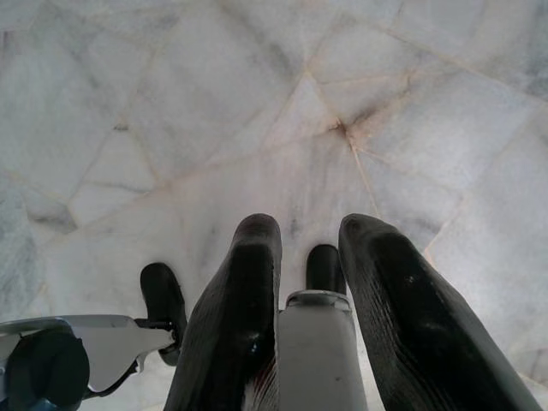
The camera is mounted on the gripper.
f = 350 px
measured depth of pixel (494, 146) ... 640 mm
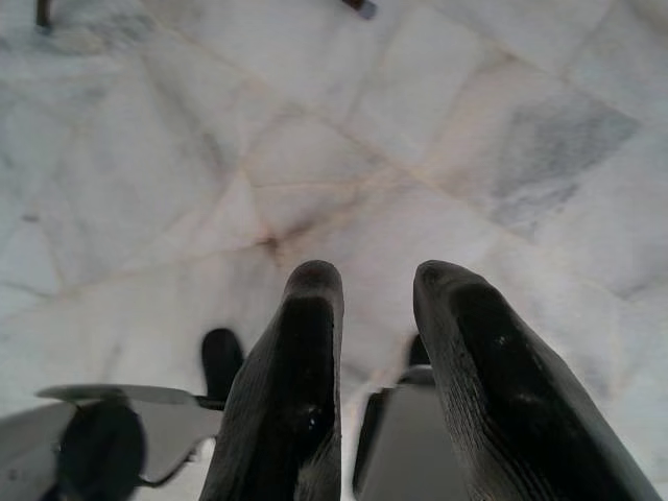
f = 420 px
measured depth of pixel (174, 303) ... 707 mm
